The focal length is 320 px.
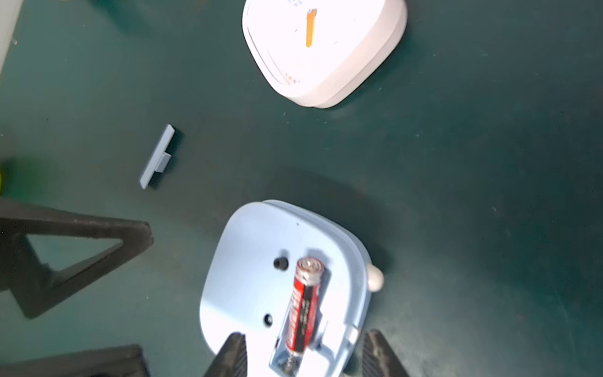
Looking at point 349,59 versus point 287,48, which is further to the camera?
point 287,48

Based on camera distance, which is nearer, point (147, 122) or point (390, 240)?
point (390, 240)

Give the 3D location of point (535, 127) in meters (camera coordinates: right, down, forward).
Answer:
(0.120, -0.030, 0.166)

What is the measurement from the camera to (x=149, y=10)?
0.328 meters

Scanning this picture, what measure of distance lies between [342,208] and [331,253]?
4.4 cm

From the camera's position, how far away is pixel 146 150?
0.988 feet

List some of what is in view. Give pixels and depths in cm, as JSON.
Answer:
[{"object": "white clock", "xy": [322, 11], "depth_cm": 19.1}]

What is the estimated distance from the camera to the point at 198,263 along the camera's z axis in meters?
0.256

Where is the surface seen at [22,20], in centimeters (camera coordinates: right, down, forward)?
(-43.6, -24.4, 48.0)

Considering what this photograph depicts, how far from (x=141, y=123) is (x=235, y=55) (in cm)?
12.0

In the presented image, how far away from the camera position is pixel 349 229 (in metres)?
0.203

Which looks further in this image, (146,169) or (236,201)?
(146,169)

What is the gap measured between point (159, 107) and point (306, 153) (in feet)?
0.548

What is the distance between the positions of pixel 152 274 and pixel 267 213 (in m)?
0.151

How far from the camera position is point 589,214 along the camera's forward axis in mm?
154

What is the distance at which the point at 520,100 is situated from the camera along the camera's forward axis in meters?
0.170

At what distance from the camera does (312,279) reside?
0.166 m

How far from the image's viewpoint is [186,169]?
0.900 feet
